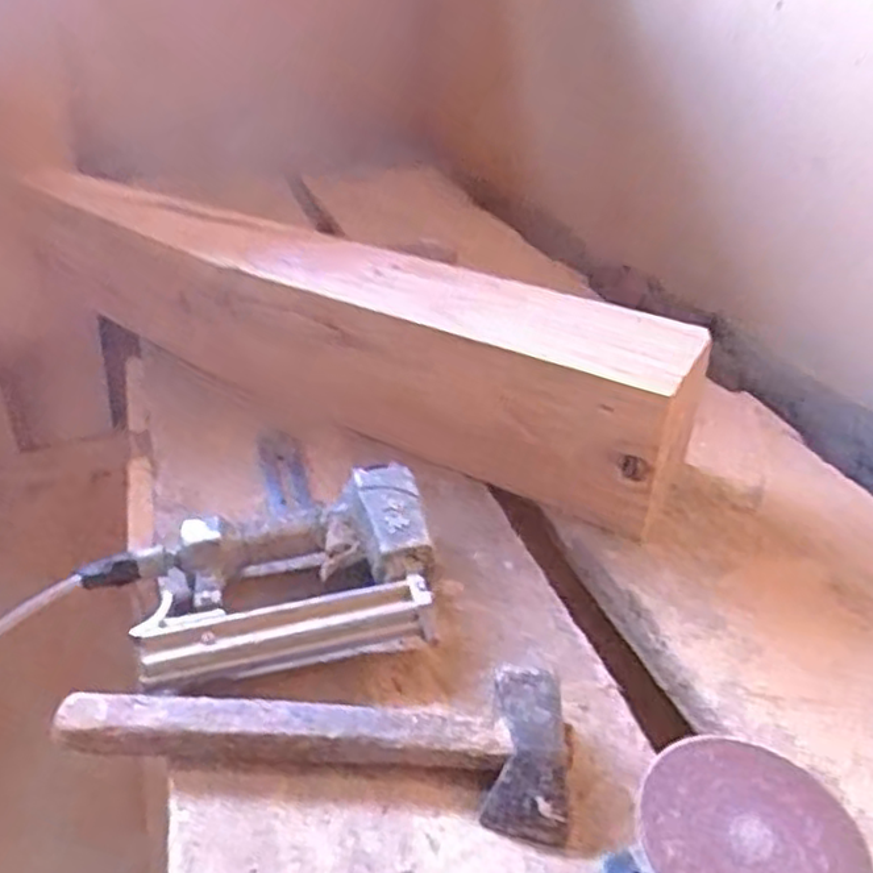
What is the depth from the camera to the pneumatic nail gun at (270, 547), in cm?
62.4
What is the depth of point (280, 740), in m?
0.503
